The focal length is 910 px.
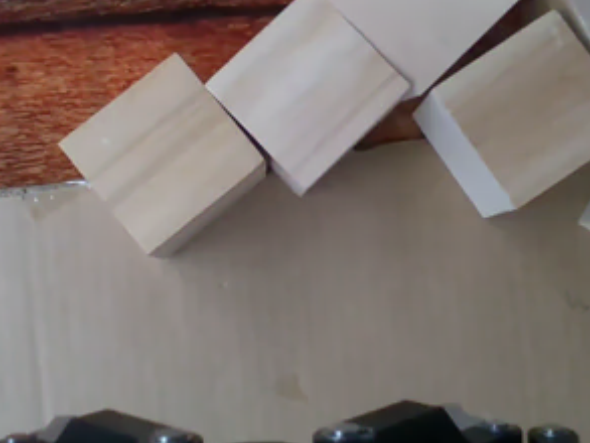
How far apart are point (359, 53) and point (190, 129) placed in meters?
0.07

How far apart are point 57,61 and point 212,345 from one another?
0.492 feet

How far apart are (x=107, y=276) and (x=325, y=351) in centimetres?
10.6

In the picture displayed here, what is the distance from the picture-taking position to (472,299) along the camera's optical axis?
42.7 centimetres

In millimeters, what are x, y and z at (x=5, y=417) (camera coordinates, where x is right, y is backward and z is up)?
(-132, -420, -89)

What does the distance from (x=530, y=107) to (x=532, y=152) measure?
18 millimetres

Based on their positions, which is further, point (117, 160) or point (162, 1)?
point (162, 1)

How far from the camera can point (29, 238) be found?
417 mm

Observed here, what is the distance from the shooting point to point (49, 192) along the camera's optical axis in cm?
41.7

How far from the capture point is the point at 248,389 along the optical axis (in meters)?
0.42

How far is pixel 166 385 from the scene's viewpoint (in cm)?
42.2

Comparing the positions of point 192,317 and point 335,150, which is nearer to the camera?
point 335,150

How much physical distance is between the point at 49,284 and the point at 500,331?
20.9cm

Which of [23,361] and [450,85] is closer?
[450,85]

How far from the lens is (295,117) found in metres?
0.36

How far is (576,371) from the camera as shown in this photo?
431 millimetres

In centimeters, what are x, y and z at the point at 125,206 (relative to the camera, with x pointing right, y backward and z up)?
(-6.7, -35.8, 0.6)

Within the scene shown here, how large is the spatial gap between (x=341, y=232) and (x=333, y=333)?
0.05 meters

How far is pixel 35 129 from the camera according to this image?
0.42 meters

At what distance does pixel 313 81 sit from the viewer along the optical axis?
1.188 feet

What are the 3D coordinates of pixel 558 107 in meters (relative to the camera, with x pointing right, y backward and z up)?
(0.106, -0.365, 0.046)
